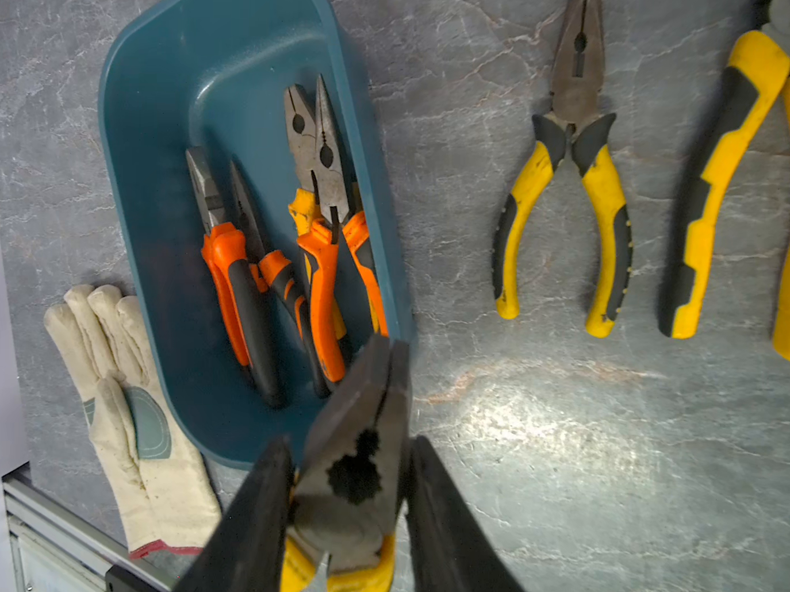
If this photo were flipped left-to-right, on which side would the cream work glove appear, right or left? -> right
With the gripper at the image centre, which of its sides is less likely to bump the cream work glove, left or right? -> right
